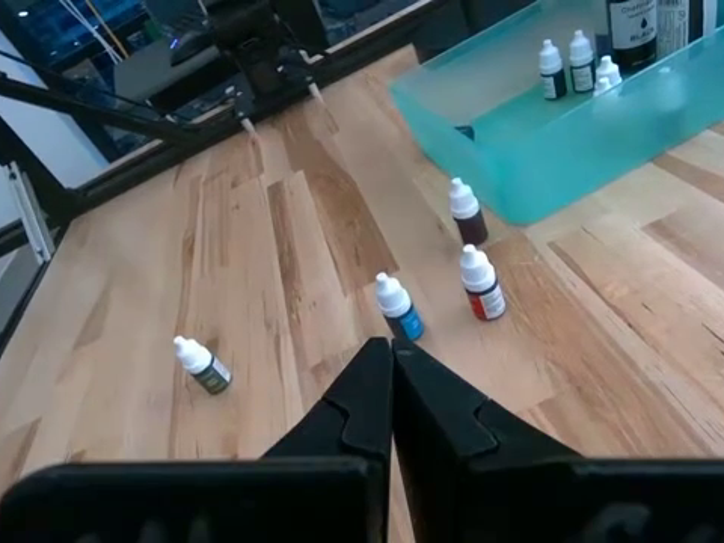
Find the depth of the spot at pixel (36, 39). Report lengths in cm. Approximately 308.4 cm.
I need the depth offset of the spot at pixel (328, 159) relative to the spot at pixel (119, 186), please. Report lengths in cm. Approximately -19.1 cm.
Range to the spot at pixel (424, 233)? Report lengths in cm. Approximately 36.5 cm.
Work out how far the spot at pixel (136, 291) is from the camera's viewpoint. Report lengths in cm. Approximately 47.6 cm.
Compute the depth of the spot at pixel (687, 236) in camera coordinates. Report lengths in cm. Approximately 27.1 cm.
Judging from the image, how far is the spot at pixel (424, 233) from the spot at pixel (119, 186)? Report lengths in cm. Approximately 54.9 cm.
